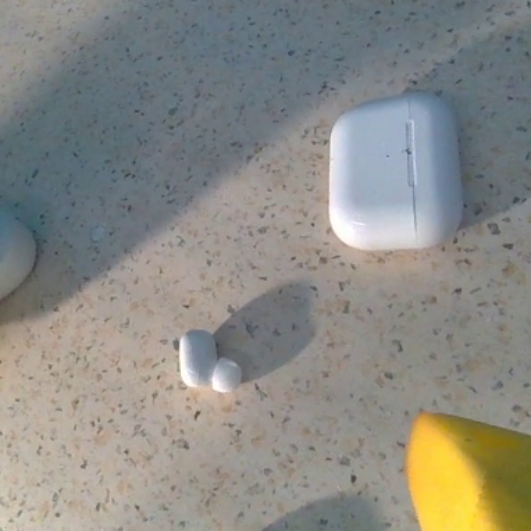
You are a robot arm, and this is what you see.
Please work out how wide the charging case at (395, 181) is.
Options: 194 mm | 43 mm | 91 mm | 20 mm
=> 43 mm
